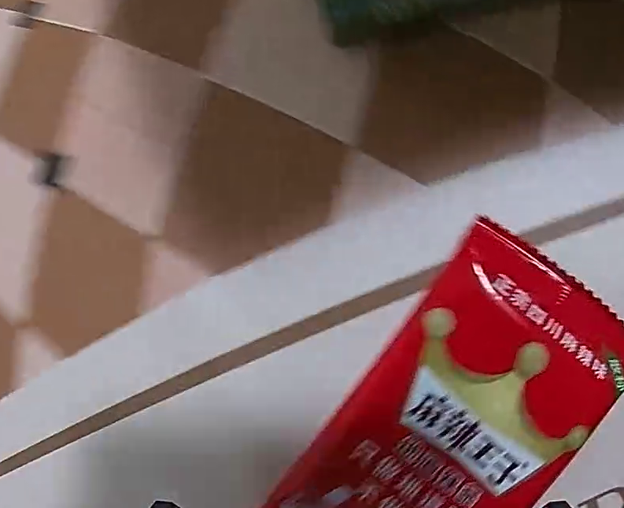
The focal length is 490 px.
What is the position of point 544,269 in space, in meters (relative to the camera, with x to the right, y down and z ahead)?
(0.053, 0.002, 0.103)

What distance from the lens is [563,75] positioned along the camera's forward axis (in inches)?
4.31

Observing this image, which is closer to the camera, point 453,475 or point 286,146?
point 453,475

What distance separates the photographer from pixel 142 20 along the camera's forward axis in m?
0.134

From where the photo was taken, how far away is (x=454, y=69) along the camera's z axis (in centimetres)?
11.5

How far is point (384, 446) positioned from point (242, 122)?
88 mm

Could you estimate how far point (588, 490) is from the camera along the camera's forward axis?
0.096 metres

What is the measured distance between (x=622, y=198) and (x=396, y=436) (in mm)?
82

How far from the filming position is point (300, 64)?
0.122 meters

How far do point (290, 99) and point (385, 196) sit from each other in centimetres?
3.6

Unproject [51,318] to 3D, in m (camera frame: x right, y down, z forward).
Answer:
(-0.078, 0.015, 0.128)

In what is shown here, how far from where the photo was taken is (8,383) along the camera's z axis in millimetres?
130

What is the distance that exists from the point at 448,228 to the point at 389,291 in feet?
0.067

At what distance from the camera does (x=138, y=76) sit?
0.131m

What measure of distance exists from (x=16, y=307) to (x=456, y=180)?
0.132 metres

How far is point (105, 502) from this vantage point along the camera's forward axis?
4.69 inches

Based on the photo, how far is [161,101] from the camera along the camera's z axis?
0.421 feet

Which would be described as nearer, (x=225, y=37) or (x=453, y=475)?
(x=453, y=475)

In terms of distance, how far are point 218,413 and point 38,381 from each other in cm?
6.2

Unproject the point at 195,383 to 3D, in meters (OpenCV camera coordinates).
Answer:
(-0.030, 0.032, 0.117)
